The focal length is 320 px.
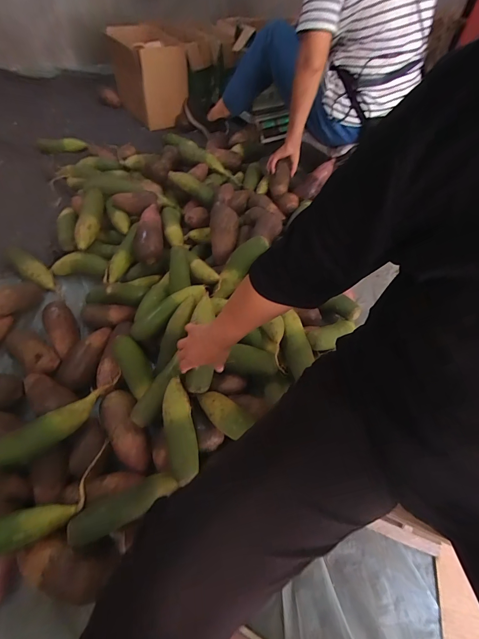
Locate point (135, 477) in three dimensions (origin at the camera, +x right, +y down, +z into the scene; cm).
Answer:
(-18.6, 28.8, 59.3)

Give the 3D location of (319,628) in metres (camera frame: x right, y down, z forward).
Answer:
(0.132, 0.505, 0.511)

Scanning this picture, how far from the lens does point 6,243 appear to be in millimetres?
1311

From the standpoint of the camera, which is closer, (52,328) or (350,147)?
(52,328)

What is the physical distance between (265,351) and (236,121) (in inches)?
49.00

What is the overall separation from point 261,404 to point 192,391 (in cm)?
14.6

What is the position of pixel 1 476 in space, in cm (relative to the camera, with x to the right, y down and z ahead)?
(-42.3, 28.2, 59.8)

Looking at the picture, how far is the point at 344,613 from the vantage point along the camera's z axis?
520 millimetres

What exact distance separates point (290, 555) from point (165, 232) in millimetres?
853

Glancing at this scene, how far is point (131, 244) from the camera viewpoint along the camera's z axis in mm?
940

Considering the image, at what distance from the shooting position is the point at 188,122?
150.2 centimetres

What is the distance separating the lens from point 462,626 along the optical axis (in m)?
0.51

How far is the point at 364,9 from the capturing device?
0.86 m

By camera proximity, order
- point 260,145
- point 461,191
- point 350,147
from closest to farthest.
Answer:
point 461,191 → point 350,147 → point 260,145

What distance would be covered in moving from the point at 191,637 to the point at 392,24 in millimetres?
1300

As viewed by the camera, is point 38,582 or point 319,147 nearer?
point 38,582

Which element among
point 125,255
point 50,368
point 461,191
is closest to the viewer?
point 461,191

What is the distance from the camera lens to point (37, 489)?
0.60 m

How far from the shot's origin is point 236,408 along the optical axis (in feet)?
2.08

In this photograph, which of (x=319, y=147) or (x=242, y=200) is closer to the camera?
(x=242, y=200)

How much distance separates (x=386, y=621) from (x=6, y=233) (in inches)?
63.41

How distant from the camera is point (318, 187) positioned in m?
1.19

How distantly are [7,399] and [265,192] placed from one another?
1001 millimetres
